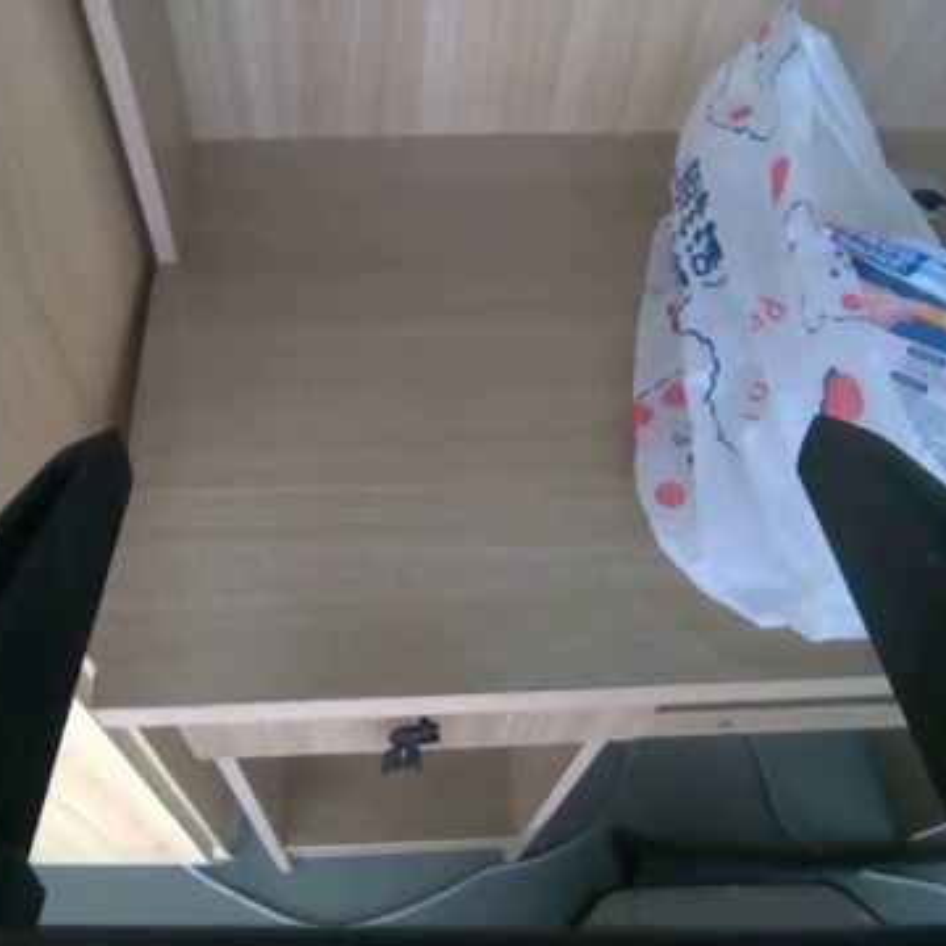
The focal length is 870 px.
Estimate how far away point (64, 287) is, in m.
0.483
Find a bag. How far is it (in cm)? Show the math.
Pixel: (815, 316)
Edges: (657, 538), (938, 247)
Size in pixels = sqrt((938 - 657)^2 + (538 - 247)^2) = 405 px
Physical size: about 19.6 cm
Depth = focal length * physical size / size in pixels = 870 * 19.6 / 405 = 42.1 cm
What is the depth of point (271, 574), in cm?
49.0
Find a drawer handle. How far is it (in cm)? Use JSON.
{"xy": [408, 737], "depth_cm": 49.1}
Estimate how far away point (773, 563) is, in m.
0.451
